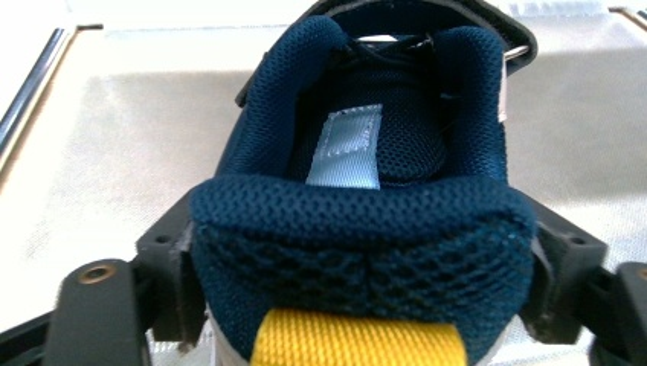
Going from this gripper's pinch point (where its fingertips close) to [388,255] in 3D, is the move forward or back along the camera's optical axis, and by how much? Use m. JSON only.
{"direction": "back", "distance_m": 0.063}

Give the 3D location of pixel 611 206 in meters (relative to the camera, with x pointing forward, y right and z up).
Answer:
(0.171, 0.150, -0.012)

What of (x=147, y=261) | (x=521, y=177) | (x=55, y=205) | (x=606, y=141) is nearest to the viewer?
(x=147, y=261)

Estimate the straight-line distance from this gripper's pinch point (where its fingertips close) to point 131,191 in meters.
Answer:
0.113

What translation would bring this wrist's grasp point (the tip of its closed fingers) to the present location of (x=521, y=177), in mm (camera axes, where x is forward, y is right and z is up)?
(66, 98, 11)

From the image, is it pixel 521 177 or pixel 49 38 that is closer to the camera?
pixel 521 177

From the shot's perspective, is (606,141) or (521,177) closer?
(521,177)

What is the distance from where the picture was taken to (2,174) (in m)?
0.162

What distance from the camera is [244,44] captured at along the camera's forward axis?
0.778 ft

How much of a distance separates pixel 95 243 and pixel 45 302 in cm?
2.7

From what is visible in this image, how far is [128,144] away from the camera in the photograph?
178 millimetres

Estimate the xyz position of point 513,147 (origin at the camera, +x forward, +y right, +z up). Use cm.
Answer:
(19.3, 11.1, 2.1)

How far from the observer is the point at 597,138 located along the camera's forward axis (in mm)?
202

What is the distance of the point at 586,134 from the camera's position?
203mm

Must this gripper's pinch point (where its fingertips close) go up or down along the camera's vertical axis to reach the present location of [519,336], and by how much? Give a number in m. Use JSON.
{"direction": "down", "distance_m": 0.046}

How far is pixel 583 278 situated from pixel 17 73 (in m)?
0.298

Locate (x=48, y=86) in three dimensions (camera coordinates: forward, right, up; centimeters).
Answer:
(20.3, -17.0, 6.0)

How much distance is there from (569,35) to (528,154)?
0.158 m

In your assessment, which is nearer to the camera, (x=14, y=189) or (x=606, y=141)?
(x=14, y=189)

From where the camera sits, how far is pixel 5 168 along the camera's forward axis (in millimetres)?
163

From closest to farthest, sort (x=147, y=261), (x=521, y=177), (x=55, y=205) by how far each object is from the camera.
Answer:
(x=147, y=261) → (x=55, y=205) → (x=521, y=177)

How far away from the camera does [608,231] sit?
162mm

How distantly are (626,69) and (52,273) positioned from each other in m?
0.377

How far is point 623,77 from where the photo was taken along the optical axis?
24.1cm

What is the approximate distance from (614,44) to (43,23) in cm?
44.1

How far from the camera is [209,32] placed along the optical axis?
244 mm

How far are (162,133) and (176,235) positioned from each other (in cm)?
13.2
